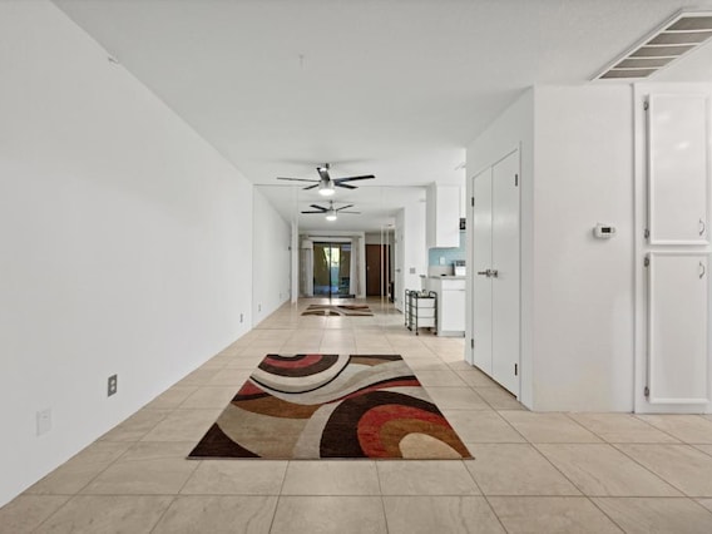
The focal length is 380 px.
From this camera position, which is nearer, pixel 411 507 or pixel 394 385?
pixel 411 507

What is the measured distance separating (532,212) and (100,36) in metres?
3.09

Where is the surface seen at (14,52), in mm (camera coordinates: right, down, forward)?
(-1589, -999, 1696)

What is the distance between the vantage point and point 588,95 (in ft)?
9.68

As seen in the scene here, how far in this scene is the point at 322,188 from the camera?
4.98 m

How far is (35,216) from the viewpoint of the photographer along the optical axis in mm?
1802

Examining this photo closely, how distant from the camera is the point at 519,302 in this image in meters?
3.13

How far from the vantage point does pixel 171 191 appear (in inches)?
129

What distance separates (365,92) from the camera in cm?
296

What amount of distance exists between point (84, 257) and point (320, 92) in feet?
6.56

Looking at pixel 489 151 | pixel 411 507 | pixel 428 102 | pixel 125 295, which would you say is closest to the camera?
pixel 411 507

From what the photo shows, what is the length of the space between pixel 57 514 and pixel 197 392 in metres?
1.54

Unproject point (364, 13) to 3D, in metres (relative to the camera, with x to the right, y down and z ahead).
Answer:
(0.04, -1.35, 2.04)

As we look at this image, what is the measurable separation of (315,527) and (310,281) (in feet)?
24.4

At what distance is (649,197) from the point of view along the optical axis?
9.54 feet

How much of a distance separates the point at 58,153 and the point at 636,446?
3.73 m

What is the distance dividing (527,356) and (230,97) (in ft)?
10.2

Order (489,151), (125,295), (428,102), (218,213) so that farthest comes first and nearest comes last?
(218,213), (489,151), (428,102), (125,295)

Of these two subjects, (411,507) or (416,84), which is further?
(416,84)

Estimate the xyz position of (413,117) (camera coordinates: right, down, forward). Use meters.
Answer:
(0.51, -1.36, 3.50)

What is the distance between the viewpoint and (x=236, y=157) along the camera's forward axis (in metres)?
4.71

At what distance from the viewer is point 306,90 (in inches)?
115

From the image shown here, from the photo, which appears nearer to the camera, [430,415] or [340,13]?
[340,13]
